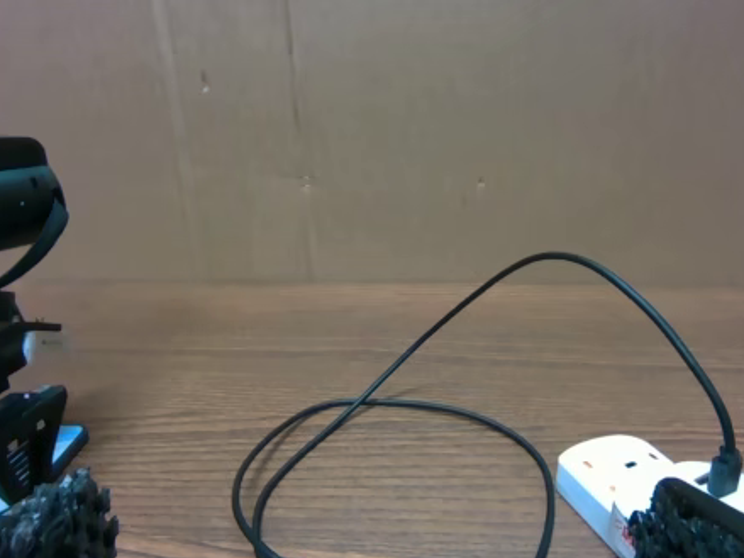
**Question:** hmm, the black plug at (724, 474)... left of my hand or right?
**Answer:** right

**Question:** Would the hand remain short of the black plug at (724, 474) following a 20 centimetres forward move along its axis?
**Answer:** no

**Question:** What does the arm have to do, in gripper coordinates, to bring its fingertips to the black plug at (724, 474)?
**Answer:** right by 15.6 centimetres, down by 10.4 centimetres and forward by 12.5 centimetres

